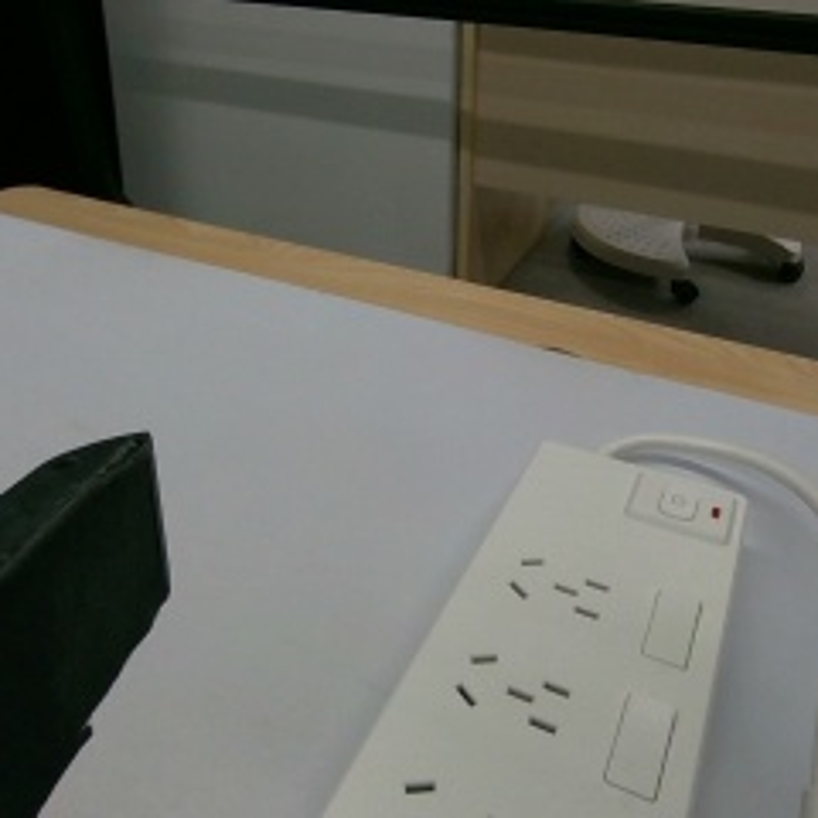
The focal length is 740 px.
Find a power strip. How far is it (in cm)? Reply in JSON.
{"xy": [543, 717], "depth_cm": 20.8}
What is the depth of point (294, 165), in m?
1.645
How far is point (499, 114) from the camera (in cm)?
144.5
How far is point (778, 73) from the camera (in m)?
1.204
